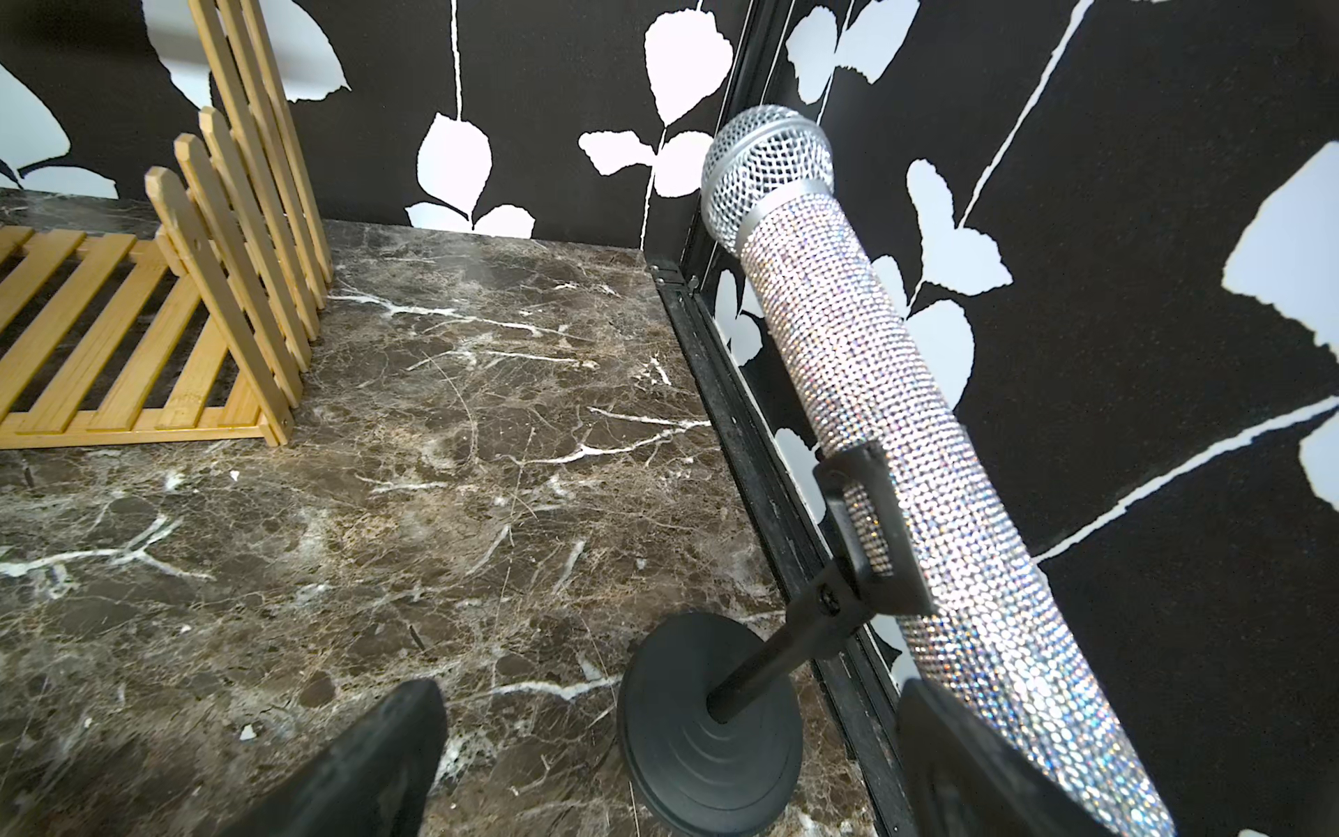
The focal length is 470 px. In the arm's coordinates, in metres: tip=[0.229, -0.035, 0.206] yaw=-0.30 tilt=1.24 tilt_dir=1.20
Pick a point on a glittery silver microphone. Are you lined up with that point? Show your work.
Glittery silver microphone: pixel (997, 649)
Spot straight below the gripper: (580, 828)
Offset right in the picture ≈ 0.085 m
Offset up in the picture ≈ 0.017 m
Picture right, in the arm's axes = (cos(yaw), sin(yaw)) = (cos(-0.30), sin(-0.30)) = (0.955, -0.296)
Picture up, in the arm's axes = (-sin(yaw), cos(yaw)) = (0.296, 0.955)
Move = offset right × picture right + offset up × picture up = 0.085 × (0.955, -0.296) + 0.017 × (0.296, 0.955) = (0.086, -0.009) m
Target = tip + move = (0.229, -0.035) + (0.086, -0.009) = (0.315, -0.044) m
Length of the move = √(0.086² + (-0.009)²) = 0.086 m
Lined up (within 0.02 m)? 0.086 ≥ 0.02, so no
